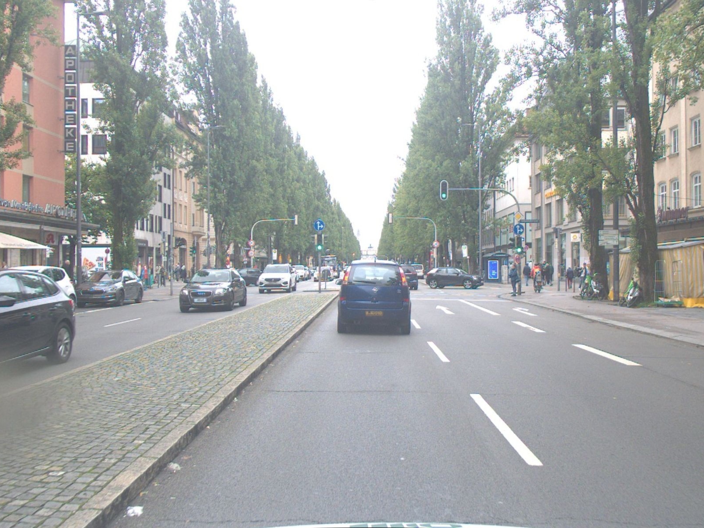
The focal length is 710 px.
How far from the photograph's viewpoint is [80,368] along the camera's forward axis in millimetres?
10563

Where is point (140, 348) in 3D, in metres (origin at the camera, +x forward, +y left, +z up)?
(12.08, 3.57, -1.36)

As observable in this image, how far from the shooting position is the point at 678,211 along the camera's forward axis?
121 feet

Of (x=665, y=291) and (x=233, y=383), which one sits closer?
(x=233, y=383)

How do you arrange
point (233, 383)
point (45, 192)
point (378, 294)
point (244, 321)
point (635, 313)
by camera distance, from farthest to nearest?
point (45, 192), point (635, 313), point (244, 321), point (378, 294), point (233, 383)

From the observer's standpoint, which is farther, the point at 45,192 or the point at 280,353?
the point at 45,192

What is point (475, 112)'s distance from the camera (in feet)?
244

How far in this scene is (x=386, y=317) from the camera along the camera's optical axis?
15.3 m

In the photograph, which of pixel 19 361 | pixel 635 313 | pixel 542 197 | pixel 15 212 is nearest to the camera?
pixel 19 361

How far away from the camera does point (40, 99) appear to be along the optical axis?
146ft

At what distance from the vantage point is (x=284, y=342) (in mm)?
12710

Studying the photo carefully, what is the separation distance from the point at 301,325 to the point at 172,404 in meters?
9.20

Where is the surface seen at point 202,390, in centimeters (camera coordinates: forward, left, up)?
(786, 165, -132)

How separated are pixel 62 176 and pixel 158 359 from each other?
1611 inches

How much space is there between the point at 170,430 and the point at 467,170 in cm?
6593

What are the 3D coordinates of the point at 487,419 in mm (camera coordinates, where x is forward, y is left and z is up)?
(6985, -1335, -1458)

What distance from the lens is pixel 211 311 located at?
2431cm

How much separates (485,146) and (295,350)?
61293mm

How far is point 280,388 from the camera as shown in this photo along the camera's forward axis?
861 centimetres

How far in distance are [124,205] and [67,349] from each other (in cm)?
3416

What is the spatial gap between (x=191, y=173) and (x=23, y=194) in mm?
35023

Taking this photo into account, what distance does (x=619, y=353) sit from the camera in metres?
12.7

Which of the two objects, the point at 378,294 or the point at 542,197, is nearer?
the point at 378,294
